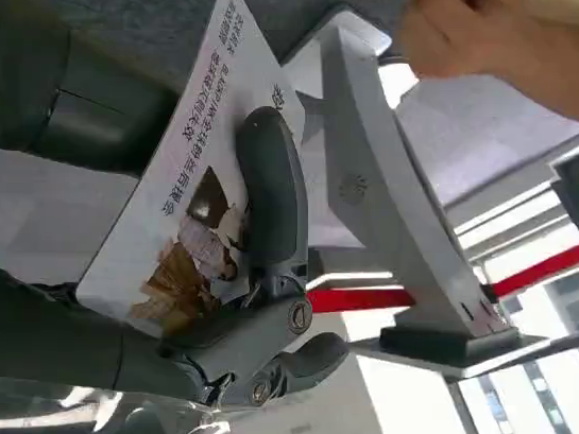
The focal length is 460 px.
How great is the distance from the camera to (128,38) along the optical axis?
126.3 centimetres

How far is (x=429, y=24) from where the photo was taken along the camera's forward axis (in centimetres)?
35.5

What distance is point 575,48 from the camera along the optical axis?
0.44 m

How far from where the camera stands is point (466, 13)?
342 millimetres

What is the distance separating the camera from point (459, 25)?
13.62 inches

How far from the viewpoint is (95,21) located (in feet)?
3.88

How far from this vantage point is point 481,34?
1.160 ft

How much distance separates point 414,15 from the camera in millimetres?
360
